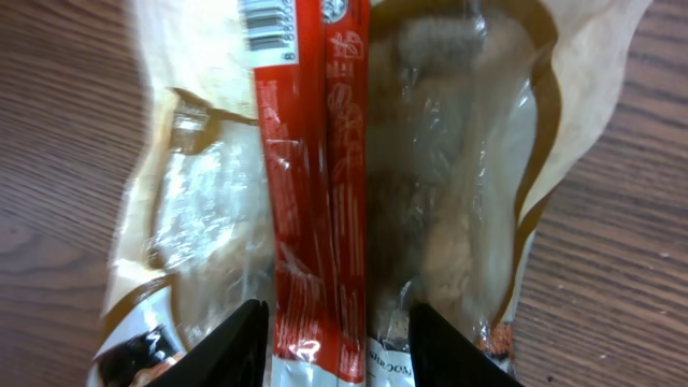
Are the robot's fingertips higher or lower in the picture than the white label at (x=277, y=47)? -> lower
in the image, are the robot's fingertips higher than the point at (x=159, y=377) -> yes
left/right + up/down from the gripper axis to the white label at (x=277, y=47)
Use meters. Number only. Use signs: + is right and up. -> -0.015, 0.068
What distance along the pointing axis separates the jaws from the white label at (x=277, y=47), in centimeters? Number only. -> 1.6
